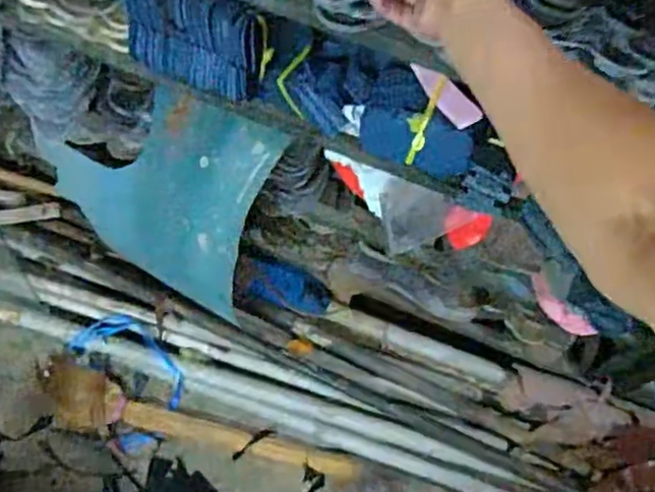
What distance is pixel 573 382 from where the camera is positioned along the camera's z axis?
4.113ft

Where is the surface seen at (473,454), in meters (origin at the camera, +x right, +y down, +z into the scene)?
(0.302, 0.433, 1.372)

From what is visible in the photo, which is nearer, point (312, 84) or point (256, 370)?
point (312, 84)

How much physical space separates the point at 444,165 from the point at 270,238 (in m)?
0.54

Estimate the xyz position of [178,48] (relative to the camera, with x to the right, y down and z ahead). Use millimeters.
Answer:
(-193, -256, 856)

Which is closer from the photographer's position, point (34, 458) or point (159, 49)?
point (159, 49)

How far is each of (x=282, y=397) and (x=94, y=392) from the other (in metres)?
0.41

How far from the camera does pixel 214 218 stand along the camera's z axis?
3.567ft

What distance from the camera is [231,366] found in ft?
4.59

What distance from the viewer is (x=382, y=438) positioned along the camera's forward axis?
1416 millimetres

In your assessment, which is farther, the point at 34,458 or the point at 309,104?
the point at 34,458

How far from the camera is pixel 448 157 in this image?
83.8cm

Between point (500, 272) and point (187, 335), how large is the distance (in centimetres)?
66.5

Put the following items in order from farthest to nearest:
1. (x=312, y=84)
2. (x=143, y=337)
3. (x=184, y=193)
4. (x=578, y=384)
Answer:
(x=143, y=337) → (x=578, y=384) → (x=184, y=193) → (x=312, y=84)

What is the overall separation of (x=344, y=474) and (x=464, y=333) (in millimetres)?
382

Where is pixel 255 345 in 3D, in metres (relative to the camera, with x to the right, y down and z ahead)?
(-0.151, 0.209, 1.394)

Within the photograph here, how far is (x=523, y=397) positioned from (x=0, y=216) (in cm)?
117.5

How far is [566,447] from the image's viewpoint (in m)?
1.29

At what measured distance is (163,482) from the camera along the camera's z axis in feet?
4.53

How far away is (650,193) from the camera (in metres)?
0.35

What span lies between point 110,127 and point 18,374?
0.61 metres

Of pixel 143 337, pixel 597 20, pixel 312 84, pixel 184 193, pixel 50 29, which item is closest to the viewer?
pixel 597 20

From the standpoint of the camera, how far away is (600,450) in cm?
126.4
